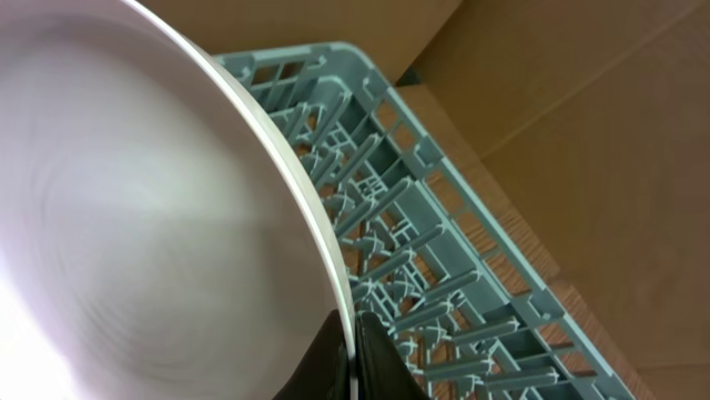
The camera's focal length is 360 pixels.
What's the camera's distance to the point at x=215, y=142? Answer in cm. 10.4 cm.
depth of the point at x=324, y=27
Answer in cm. 36.8 cm.
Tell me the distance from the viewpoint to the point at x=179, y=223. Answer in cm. 11.5 cm.
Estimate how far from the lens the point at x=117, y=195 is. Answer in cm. 11.8 cm.
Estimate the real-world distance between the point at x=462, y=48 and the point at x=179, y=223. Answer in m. 0.529 m.
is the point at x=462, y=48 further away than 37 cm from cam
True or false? True.
